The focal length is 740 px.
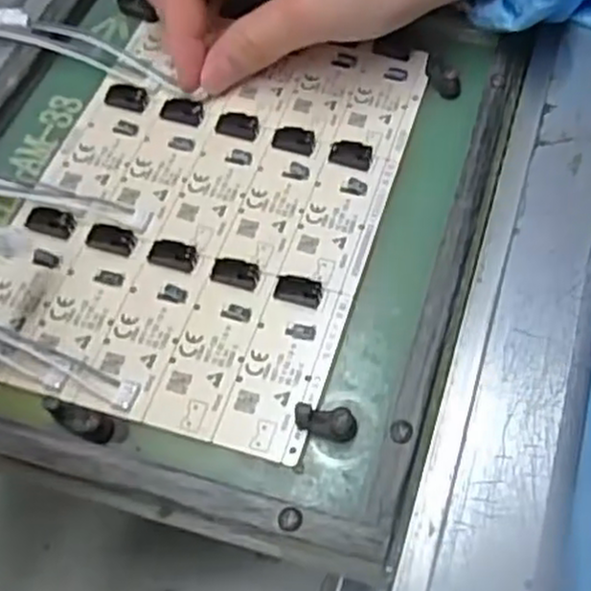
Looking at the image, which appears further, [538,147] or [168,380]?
[538,147]

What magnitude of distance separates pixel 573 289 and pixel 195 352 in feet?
0.45

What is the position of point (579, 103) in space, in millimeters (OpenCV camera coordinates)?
(120, -81, 299)

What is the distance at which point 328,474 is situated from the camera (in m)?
0.24

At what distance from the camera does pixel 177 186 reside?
0.977 feet

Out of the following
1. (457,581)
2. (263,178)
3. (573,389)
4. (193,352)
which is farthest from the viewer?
(263,178)

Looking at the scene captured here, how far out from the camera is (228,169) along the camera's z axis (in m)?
0.30

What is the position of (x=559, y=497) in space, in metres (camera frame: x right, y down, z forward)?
(0.083, 0.064, 0.224)

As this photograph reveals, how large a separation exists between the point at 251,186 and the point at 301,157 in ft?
0.08

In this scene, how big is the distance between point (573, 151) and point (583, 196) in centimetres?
2.1

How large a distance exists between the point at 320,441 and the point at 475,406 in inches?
2.10

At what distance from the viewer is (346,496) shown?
0.24m

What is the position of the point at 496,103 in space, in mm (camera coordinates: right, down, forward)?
(85, -81, 302)

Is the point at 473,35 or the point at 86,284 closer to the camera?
the point at 86,284

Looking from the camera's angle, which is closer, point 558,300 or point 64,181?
point 558,300

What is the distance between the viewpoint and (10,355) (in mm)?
261

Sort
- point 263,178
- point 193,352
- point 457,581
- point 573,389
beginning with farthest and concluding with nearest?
point 263,178
point 193,352
point 573,389
point 457,581

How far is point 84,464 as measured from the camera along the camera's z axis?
23.9 cm

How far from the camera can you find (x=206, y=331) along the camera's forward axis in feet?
0.88

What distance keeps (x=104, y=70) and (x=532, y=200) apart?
0.611 ft

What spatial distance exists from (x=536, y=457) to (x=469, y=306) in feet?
0.20

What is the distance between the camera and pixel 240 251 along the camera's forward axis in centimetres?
28.2

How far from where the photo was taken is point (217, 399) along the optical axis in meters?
0.26
